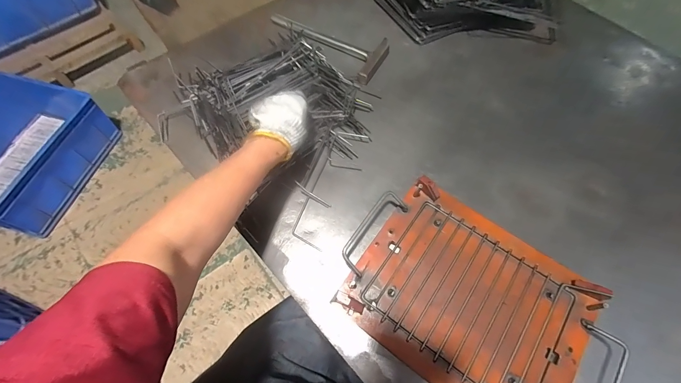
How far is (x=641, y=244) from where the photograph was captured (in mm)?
474

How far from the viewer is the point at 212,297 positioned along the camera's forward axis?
3.638 ft

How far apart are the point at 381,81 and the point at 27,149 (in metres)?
1.609

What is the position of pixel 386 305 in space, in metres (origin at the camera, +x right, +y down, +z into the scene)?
(0.064, 0.159, 0.437)

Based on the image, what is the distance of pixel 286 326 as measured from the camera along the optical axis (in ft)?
1.757

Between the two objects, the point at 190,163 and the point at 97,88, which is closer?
the point at 190,163

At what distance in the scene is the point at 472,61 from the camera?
663 mm

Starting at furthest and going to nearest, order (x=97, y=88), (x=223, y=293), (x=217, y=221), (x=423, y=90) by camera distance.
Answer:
(x=97, y=88)
(x=223, y=293)
(x=423, y=90)
(x=217, y=221)

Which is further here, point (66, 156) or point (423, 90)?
point (66, 156)

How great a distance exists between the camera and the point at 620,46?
737mm

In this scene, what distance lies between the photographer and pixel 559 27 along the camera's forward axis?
716 millimetres

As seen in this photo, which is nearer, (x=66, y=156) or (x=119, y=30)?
(x=66, y=156)

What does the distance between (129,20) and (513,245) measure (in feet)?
7.032

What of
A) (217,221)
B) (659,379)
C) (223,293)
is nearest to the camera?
(217,221)

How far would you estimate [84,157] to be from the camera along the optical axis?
125.7cm

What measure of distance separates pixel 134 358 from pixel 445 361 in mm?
357

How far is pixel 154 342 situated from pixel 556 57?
0.865m

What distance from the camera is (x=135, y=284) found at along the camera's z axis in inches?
9.06

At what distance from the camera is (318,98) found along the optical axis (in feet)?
1.862

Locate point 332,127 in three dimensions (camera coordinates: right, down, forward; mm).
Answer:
(-15, -114, 561)

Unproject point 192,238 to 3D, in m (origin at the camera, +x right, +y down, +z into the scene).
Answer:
(-0.144, 0.046, 0.307)

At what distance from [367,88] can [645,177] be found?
0.490m

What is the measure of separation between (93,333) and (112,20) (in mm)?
2024
